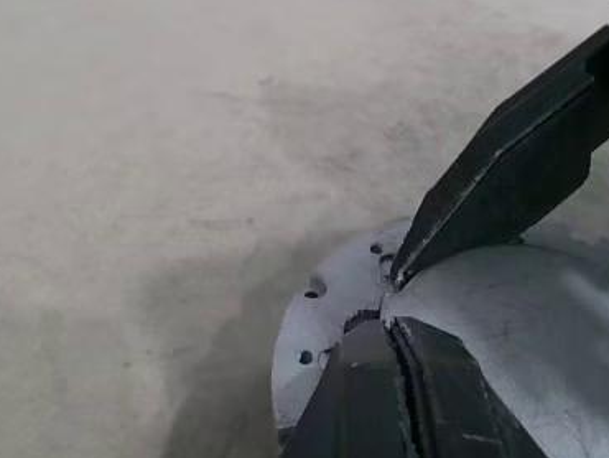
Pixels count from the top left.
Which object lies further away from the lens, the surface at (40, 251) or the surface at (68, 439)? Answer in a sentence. When the surface at (40, 251) and the surface at (68, 439) are compared by camera distance, the farther is the surface at (40, 251).
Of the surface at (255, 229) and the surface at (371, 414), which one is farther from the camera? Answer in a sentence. Checking the surface at (371, 414) against the surface at (255, 229), the farther from the camera turns out to be the surface at (255, 229).
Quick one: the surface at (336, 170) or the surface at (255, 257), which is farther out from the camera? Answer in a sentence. Between the surface at (336, 170) and the surface at (255, 257), the one that lies farther from the camera is the surface at (336, 170).
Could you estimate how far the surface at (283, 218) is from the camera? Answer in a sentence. From the viewpoint of this photo, the surface at (283, 218) is 192 millimetres away.
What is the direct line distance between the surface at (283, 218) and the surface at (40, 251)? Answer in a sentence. distance from the surface at (283, 218) to the surface at (40, 251) is roughly 68 millimetres
